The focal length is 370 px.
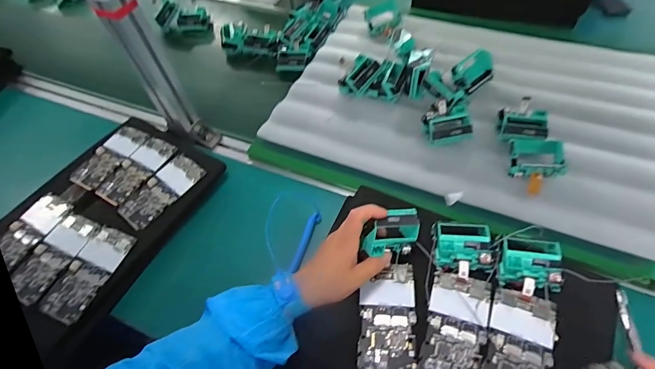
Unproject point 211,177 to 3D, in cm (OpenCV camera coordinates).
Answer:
(-19.1, -1.2, 60.8)

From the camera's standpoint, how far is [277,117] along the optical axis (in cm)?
66.1

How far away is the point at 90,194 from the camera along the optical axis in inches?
23.28

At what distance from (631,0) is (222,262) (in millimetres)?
1188

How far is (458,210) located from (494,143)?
0.130 meters

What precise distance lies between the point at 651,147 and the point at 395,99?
1.312 ft

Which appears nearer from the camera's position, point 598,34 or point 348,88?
point 348,88

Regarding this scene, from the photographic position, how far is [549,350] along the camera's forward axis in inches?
16.36

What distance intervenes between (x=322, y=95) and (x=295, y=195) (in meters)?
0.192

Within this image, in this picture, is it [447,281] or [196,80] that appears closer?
[447,281]

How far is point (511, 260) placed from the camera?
44.4cm

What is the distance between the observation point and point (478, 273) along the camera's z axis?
0.465 metres

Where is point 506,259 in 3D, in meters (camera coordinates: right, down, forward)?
(0.215, 0.090, 0.446)

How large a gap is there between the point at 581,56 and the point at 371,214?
0.568 meters

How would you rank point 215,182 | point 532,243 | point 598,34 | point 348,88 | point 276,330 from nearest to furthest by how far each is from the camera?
1. point 276,330
2. point 532,243
3. point 215,182
4. point 348,88
5. point 598,34

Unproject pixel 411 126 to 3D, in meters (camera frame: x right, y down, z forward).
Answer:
(0.145, -0.099, 0.636)

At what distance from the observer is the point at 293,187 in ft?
2.117

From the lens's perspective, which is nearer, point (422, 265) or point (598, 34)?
point (422, 265)

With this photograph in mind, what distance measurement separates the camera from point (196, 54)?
0.950 metres

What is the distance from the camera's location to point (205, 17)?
90.6 cm

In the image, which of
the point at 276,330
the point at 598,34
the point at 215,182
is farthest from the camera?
the point at 598,34

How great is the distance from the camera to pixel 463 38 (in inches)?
28.60

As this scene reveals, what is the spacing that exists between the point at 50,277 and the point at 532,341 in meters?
0.631
